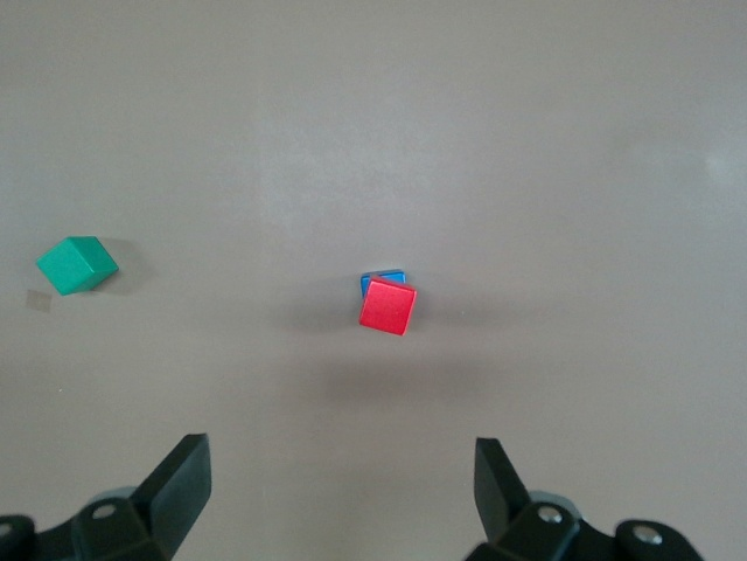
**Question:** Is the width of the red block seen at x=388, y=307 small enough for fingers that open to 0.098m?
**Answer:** Yes.

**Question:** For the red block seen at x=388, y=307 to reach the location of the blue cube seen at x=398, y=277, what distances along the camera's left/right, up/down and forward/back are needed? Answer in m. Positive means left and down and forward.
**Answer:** [-0.013, -0.031, 0.043]

